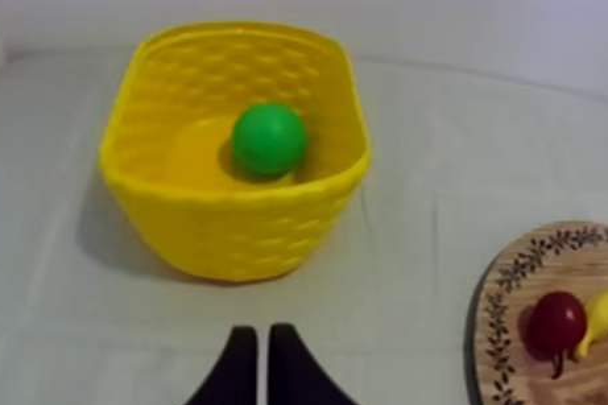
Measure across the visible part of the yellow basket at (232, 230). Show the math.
Real size ≈ 19.0 cm
Edges: (100, 151), (368, 151)
Apparent size = 368 − 100 = 268 px
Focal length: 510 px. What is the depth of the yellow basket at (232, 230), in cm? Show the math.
Distance from the camera = focal length × real size / apparent size = 510 × 19.0 / 268 = 36.2 cm
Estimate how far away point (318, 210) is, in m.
0.349
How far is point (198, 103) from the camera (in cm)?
50.1
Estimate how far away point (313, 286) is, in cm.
42.1
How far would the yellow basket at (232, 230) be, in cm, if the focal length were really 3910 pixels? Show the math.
Distance from the camera = focal length × real size / apparent size = 3910 × 19.0 / 268 = 277.2 cm
